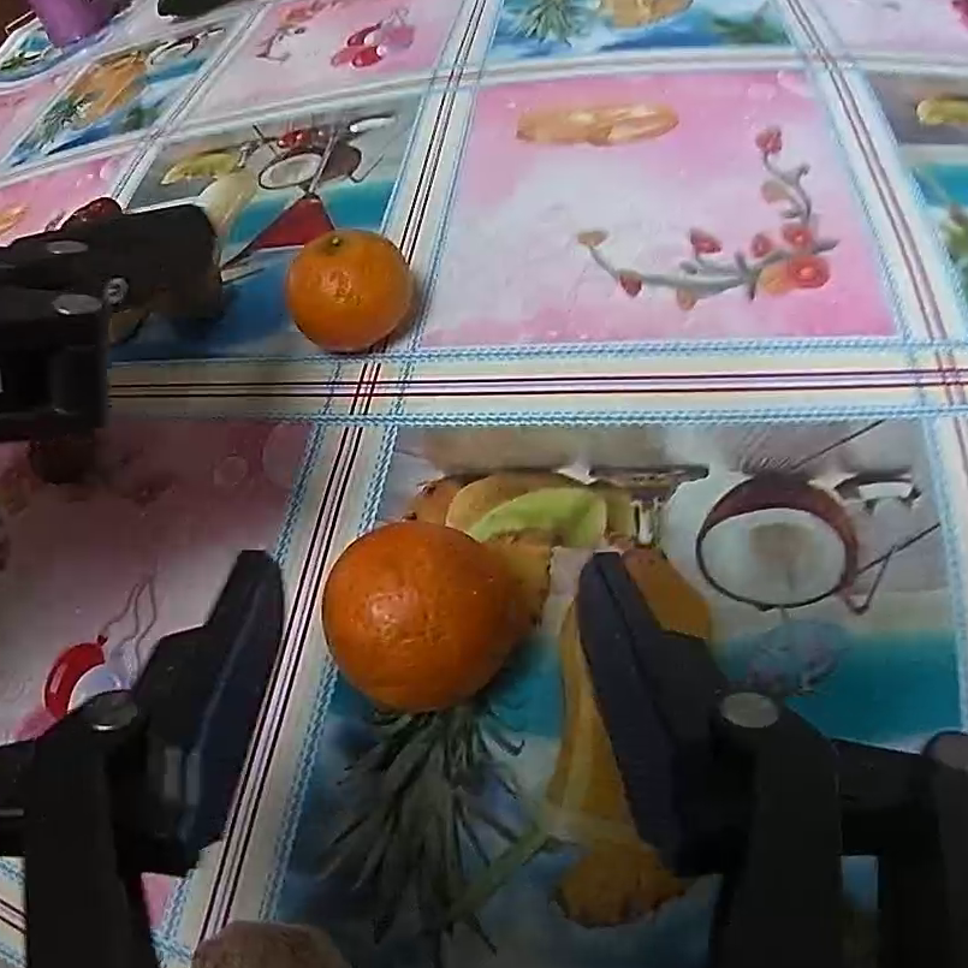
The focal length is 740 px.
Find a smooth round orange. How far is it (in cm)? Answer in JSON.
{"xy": [422, 612], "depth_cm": 11.5}
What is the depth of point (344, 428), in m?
0.178
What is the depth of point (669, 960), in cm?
8.8
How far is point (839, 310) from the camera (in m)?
0.162
